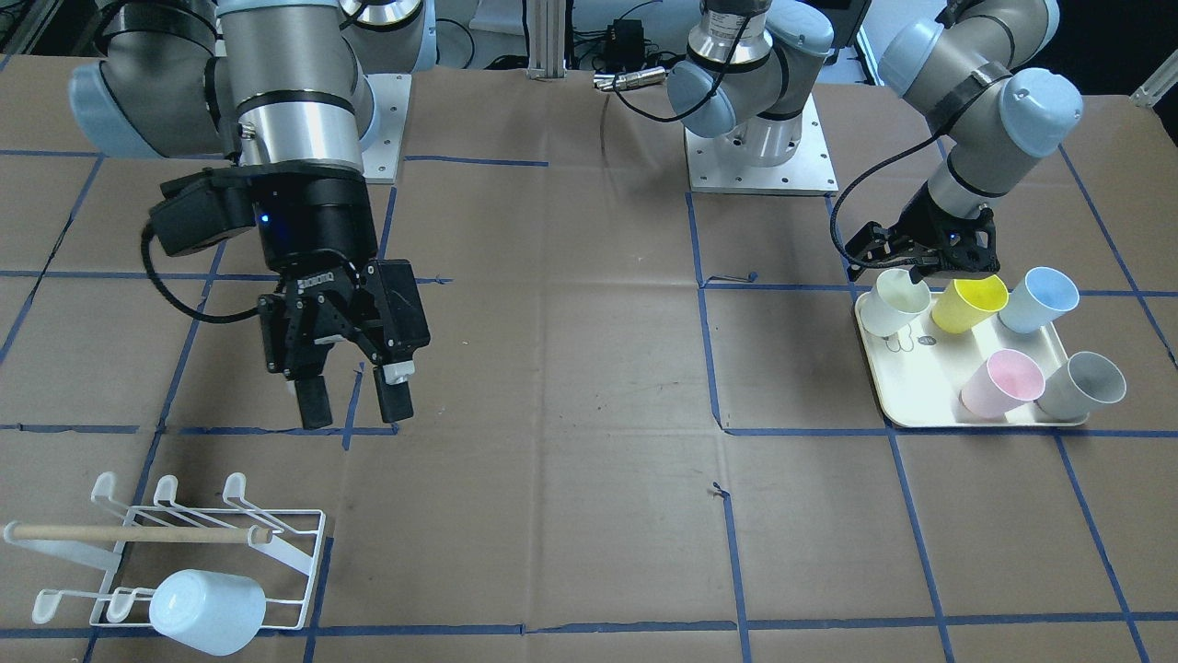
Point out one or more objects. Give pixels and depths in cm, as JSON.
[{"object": "aluminium frame post", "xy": [546, 18], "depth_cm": 109.0}, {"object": "grey plastic cup", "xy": [1086, 379], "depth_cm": 88.1}]
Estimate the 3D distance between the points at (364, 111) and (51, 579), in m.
0.667
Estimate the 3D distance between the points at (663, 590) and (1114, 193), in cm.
106.3
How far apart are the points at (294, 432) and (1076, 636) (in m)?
0.993
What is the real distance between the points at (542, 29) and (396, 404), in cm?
89.8
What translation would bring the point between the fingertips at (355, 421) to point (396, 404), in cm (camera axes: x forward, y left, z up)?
-3.8, -4.0, 1.6
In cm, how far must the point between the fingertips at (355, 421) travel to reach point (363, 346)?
6.5
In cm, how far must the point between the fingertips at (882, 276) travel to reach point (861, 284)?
10.9
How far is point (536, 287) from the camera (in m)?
0.968
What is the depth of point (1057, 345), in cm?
95.0
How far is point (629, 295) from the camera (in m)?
0.971
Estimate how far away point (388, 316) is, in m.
0.402
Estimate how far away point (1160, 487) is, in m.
0.859
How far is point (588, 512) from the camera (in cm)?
80.2
